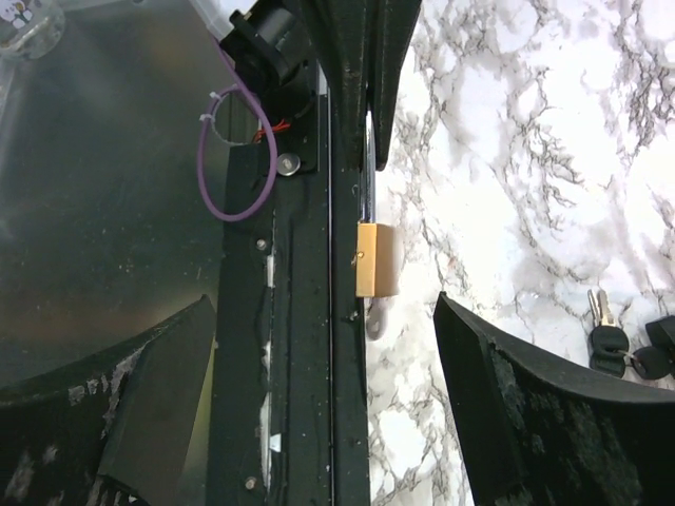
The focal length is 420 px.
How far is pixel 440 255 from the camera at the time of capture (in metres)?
0.42

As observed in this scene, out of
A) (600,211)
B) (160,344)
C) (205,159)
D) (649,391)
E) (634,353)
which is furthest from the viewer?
(205,159)

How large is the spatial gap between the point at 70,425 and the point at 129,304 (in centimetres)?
45.1

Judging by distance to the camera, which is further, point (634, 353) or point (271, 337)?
point (271, 337)

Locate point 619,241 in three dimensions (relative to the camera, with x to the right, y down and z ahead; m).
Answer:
(0.268, -0.013, 0.394)

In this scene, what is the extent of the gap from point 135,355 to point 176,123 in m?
0.52

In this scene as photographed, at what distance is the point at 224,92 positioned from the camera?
0.54 meters

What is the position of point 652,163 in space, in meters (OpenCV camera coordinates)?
(0.314, -0.092, 0.411)

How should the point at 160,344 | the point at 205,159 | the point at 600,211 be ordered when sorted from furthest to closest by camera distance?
the point at 205,159, the point at 600,211, the point at 160,344

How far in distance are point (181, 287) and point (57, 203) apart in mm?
236

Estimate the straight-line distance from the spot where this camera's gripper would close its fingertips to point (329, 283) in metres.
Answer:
0.29

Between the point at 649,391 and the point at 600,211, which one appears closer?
the point at 649,391

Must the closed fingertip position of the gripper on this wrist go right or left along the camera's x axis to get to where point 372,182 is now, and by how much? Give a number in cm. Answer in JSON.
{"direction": "right", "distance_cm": 1.9}

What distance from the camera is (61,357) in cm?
47.1

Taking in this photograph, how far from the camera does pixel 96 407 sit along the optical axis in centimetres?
7.8

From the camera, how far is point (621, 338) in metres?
0.35

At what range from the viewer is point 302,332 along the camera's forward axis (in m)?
0.43

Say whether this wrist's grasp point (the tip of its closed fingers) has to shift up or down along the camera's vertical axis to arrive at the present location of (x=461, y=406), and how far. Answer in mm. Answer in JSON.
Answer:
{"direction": "down", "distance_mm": 25}

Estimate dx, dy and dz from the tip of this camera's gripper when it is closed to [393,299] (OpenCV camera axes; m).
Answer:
(0.060, 0.026, 0.270)

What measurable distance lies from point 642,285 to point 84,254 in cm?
61.2

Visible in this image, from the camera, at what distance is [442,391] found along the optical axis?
0.38 metres

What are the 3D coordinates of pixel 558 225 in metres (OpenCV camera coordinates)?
(0.218, -0.030, 0.410)

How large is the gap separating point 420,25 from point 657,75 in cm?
27.1

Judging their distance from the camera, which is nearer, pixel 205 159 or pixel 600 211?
pixel 600 211

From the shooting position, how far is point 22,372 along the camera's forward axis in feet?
1.56

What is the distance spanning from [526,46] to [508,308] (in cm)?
31.4

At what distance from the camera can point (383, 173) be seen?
18.37 inches
